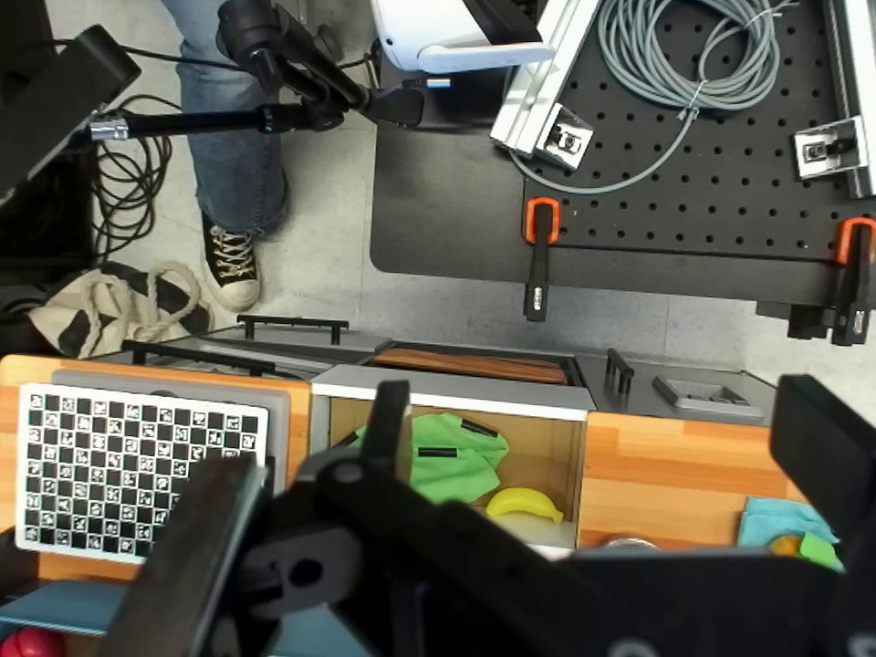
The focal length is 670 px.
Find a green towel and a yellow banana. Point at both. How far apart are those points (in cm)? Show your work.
Green towel: pixel (459, 448), depth ≈ 85.4 cm
Yellow banana: pixel (524, 500), depth ≈ 84.8 cm
Gap across the image ≈ 10.5 cm
Depth gap = 85.4 − 84.8 = 0.6 cm
Straight-line distance = √(gap across the image² + depth gap²) = √(10.5² + 0.6²) = 10.5 cm
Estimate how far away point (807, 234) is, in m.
0.572
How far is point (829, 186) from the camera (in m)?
0.566
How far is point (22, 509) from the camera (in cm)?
81.7
